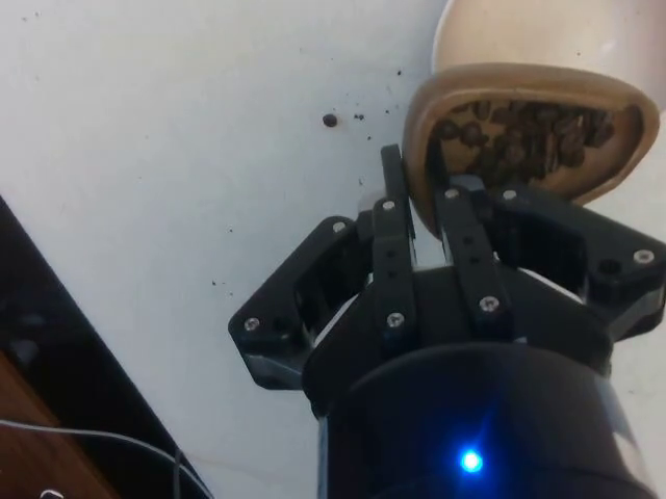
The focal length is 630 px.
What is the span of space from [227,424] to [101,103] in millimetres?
352

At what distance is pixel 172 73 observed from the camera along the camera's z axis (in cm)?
41.5

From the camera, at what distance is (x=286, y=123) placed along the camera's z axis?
41.7cm

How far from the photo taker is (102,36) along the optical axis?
0.411 m

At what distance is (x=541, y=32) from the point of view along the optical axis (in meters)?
0.338

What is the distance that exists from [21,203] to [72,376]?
0.285 m

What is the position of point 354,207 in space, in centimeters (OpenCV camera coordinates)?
(1.3, -3.8, 44.5)

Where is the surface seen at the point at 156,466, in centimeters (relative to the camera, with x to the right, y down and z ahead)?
(-23.5, 27.0, 83.6)

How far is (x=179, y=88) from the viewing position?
421 millimetres

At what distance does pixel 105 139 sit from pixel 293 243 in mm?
156

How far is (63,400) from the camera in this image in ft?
2.555

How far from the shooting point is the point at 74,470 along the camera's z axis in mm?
852

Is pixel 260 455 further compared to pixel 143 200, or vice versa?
pixel 260 455

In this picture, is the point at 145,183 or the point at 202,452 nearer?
the point at 145,183

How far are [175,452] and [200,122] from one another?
0.442 metres

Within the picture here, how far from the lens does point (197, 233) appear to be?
0.497 meters

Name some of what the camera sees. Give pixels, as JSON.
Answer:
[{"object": "coffee beans", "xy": [526, 135]}]

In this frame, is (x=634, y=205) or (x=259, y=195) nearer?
(x=634, y=205)
